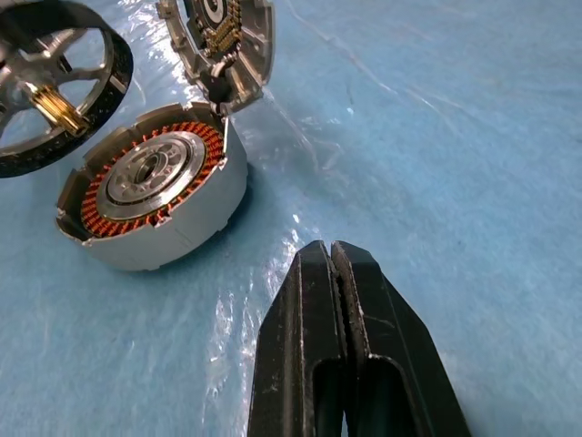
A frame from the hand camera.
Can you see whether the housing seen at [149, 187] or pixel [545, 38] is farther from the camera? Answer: Pixel [545, 38]
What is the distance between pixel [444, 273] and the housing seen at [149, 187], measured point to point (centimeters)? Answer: Approximately 13.4 cm
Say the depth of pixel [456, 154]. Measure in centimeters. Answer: Approximately 16.8 cm
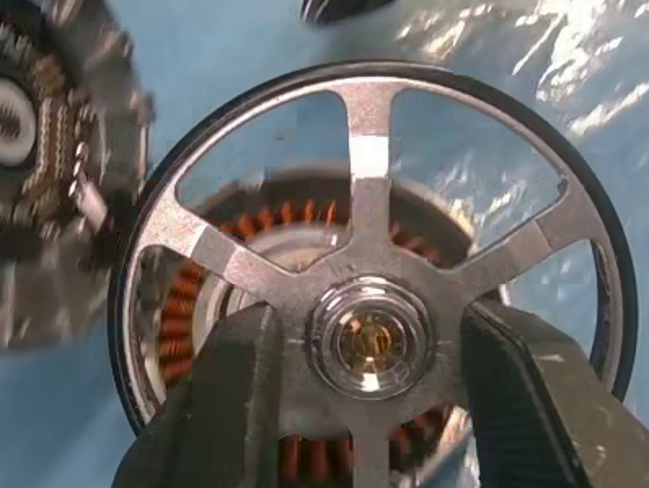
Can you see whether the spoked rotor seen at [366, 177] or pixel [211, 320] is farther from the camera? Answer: Pixel [211, 320]
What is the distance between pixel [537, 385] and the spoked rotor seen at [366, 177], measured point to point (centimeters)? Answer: Approximately 4.3 cm
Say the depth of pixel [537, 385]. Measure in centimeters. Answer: Approximately 7.1 cm
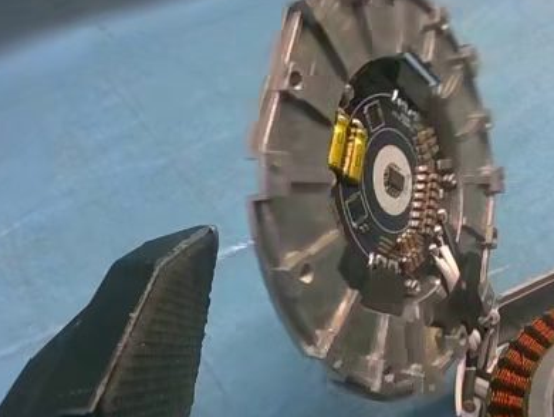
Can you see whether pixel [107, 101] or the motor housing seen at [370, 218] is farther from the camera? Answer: Pixel [107, 101]
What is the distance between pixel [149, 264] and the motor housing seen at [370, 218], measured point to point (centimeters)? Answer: Approximately 6.5 cm
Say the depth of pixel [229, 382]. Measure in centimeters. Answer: Approximately 17.8 cm
